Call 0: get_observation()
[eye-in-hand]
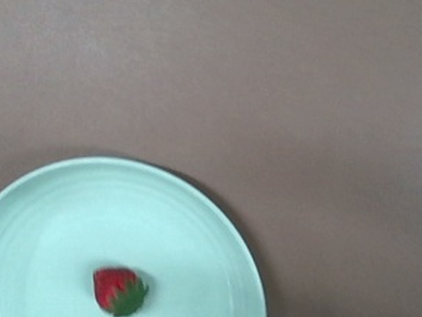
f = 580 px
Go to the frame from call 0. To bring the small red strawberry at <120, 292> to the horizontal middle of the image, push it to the right.
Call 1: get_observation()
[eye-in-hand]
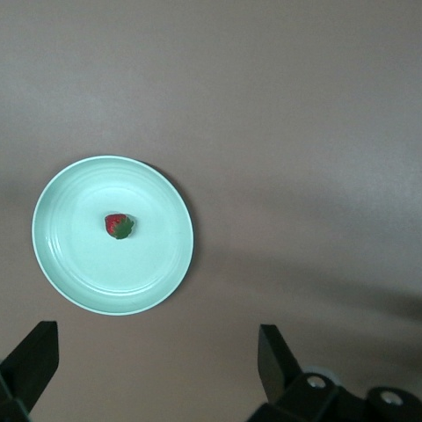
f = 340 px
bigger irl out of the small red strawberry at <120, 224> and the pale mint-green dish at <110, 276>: the pale mint-green dish
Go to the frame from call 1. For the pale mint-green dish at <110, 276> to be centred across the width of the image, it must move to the right.
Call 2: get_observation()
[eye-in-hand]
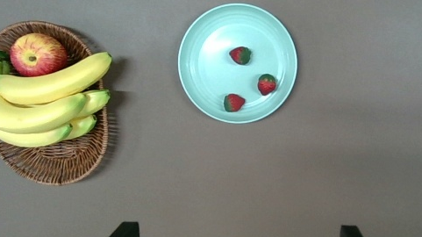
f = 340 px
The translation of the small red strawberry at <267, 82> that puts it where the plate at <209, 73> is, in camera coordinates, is 0.101 metres to the left, 0.017 metres up and 0.016 metres forward.
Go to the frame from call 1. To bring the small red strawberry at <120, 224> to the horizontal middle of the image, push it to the right.
